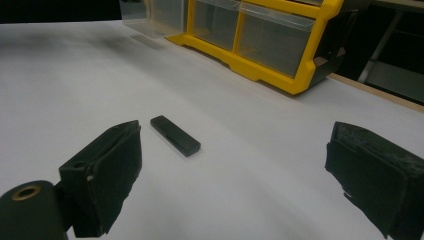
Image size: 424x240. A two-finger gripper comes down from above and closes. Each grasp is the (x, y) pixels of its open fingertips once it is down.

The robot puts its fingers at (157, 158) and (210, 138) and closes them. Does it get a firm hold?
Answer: Yes

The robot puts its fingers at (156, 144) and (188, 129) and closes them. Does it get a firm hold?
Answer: Yes

